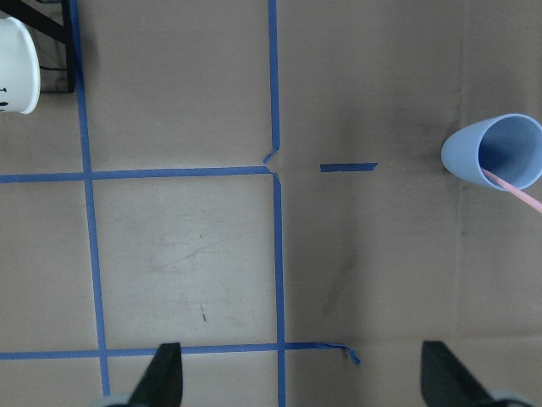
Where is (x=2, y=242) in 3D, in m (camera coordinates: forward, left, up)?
(0.503, 0.350, -0.051)

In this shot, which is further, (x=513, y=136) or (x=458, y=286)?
(x=458, y=286)

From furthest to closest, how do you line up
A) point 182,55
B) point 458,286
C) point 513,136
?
point 458,286 → point 182,55 → point 513,136

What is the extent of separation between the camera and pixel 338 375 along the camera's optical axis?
21.14 inches

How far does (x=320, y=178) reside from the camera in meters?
0.502

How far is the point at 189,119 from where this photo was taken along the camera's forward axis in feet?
1.604

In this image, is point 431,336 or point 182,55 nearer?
point 182,55

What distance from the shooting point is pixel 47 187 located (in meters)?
0.496

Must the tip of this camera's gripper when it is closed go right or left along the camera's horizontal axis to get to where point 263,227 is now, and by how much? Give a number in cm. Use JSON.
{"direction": "left", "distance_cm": 2.6}

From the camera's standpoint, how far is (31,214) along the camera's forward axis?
1.639 ft

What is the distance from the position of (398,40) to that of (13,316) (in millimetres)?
610

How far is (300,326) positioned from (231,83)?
0.329m

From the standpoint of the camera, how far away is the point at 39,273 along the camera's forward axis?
51.0cm

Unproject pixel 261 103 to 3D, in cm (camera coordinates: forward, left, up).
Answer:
(48.8, 1.7, 12.5)

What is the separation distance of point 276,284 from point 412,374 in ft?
0.750

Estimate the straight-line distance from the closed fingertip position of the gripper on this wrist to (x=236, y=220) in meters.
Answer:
0.353

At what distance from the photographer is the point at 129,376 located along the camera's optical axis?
1.741 feet

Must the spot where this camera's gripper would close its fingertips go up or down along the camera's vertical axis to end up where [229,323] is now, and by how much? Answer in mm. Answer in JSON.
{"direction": "down", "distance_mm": 103}

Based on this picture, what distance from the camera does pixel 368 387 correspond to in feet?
1.773

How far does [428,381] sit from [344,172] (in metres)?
0.379

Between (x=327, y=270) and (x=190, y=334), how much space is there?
0.661ft

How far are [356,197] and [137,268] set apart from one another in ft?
0.981

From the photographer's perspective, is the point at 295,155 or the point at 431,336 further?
the point at 431,336

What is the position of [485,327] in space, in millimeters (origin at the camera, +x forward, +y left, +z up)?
(533, -288, -170)

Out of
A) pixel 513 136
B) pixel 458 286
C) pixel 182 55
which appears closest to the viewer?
pixel 513 136

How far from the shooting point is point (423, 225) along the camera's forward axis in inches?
20.21

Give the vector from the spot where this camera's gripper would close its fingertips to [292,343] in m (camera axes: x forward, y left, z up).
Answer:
(0.370, -0.012, -0.132)
